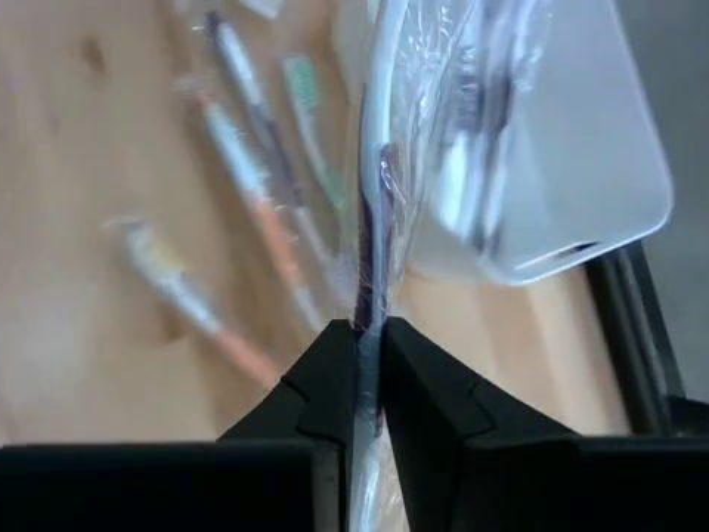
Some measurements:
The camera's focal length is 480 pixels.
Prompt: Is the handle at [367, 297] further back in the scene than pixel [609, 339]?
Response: No.

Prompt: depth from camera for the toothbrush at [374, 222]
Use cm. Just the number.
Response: 10.4

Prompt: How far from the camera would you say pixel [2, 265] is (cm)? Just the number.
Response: 21.4

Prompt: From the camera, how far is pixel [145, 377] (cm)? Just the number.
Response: 23.4

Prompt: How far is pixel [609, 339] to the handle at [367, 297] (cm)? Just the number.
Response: 30.6

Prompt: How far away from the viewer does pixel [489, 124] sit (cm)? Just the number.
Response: 26.5

